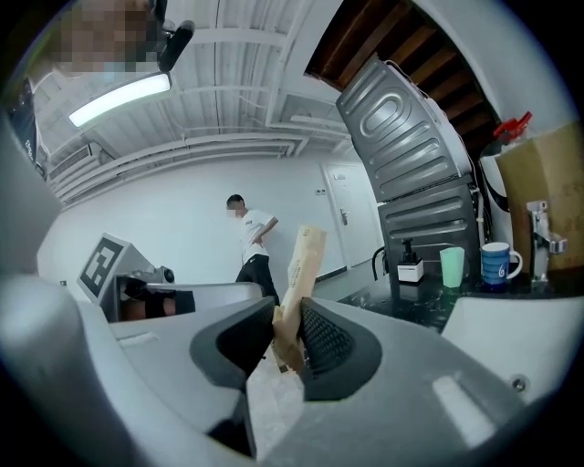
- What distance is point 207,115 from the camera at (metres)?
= 1.32
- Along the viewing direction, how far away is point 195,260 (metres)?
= 1.57
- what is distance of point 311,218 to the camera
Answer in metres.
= 2.18
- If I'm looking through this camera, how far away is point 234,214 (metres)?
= 1.62
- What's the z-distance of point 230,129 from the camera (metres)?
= 1.64
